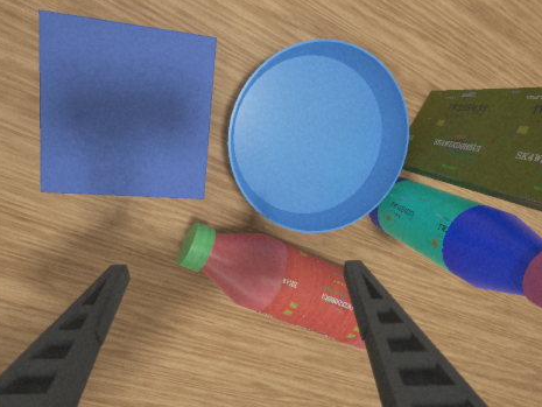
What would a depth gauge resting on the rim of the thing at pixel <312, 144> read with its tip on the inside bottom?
2 centimeters.

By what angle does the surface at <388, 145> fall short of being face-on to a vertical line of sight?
72 deg.

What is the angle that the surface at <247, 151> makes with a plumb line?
90 deg.

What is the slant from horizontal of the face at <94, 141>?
0 deg.

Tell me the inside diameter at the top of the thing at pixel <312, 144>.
13 centimeters.

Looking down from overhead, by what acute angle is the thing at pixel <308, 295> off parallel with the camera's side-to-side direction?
29 deg.

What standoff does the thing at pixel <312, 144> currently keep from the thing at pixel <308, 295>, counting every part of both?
1 centimeter.

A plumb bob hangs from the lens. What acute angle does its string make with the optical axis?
22 deg.

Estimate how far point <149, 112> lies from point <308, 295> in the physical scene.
15 centimeters.

